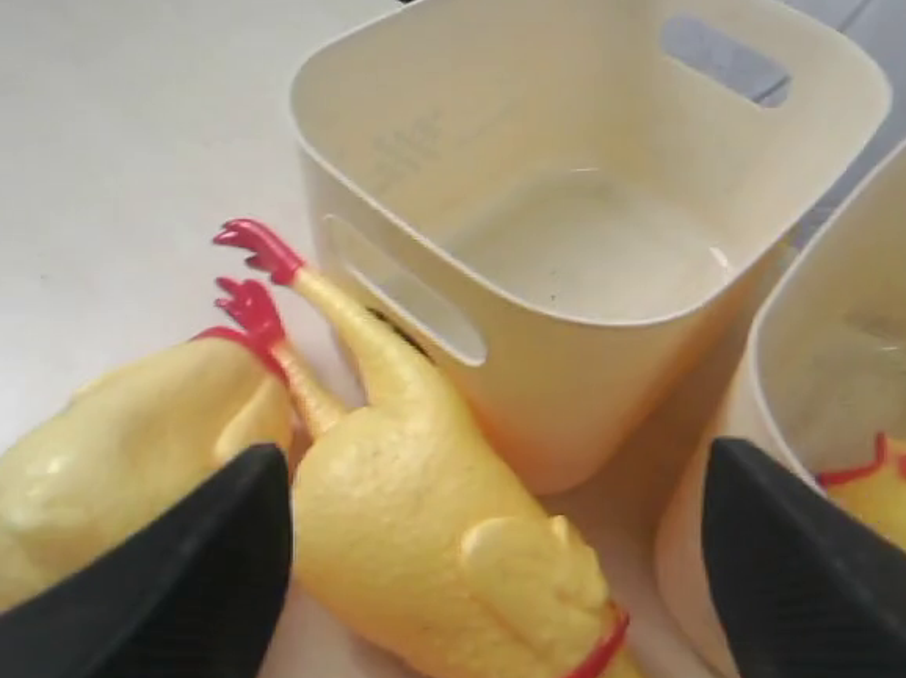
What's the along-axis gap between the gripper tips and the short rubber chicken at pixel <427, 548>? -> about 10.0cm
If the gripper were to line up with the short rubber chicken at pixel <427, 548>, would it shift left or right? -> left
